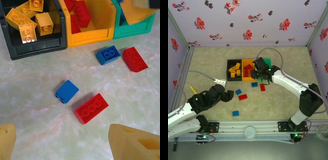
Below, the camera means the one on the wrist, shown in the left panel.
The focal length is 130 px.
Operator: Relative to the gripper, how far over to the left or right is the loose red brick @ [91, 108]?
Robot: right by 0.057 m
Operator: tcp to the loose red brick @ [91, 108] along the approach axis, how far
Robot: 0.135 m
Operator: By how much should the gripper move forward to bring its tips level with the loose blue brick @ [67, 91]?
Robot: 0.158 m
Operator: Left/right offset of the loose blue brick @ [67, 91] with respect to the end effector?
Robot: right by 0.009 m
